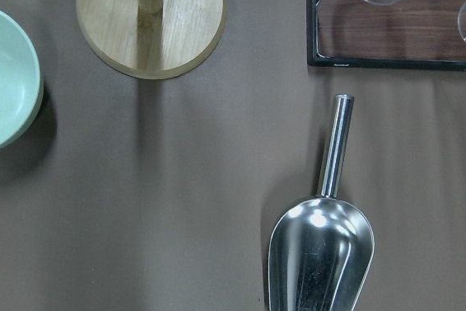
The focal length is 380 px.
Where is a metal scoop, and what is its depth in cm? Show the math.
Pixel: (321, 243)
Opposite edges: (292, 208), (372, 235)
Span in pixels = sqrt((372 - 292)**2 + (235 - 208)**2) = 84 px
Actual span ~ 7.8 cm
Distance from the camera = focal length * actual span / span in pixels = 380 * 7.8 / 84 = 35.3 cm
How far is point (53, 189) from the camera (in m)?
0.369
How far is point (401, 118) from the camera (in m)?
0.404
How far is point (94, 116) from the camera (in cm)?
37.7
